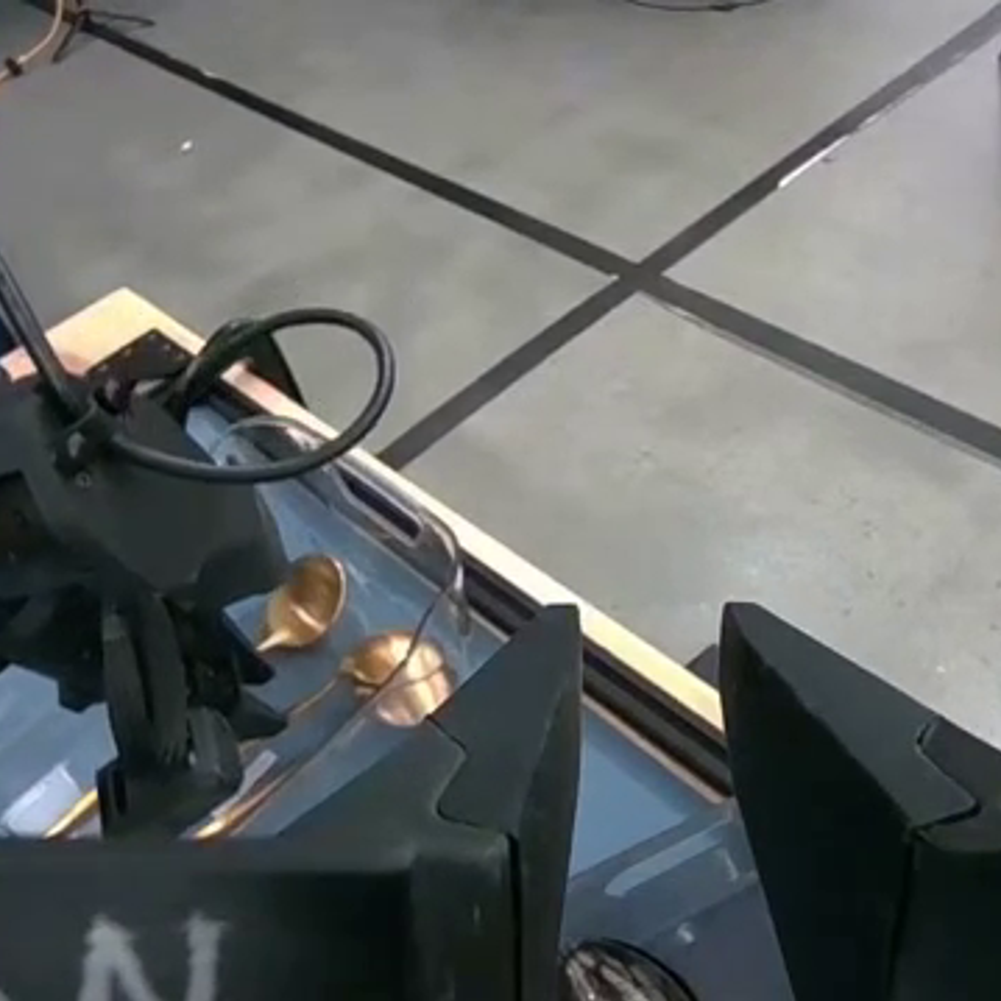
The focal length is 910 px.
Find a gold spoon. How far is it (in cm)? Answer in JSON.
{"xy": [305, 600], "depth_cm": 49.5}
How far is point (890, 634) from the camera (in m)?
1.394
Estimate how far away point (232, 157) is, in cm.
265.6
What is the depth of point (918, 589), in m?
1.442
